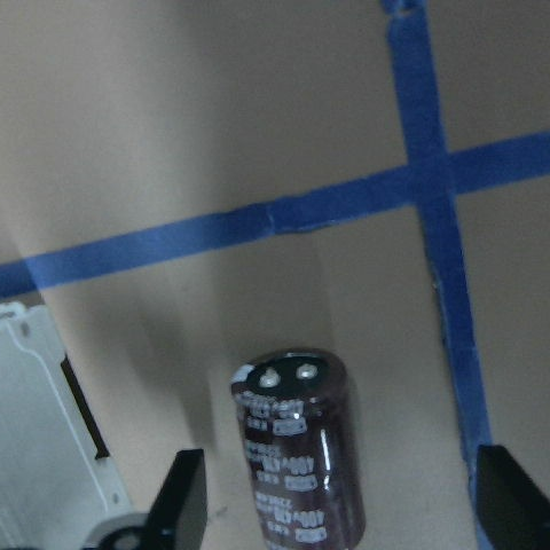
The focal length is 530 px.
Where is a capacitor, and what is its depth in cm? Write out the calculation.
Position in the image: (289, 392)
Edges: (247, 458), (352, 445)
Apparent span = √((352 - 247)² + (458 - 445)²) = 106 px
Physical span ≈ 2.7 cm
Distance = focal length · physical span / apparent span = 530 · 2.7 / 106 = 13.5 cm
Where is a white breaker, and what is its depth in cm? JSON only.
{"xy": [16, 476], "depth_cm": 12.4}
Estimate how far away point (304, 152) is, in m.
0.135
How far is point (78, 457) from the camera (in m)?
0.149
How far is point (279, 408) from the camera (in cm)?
12.5
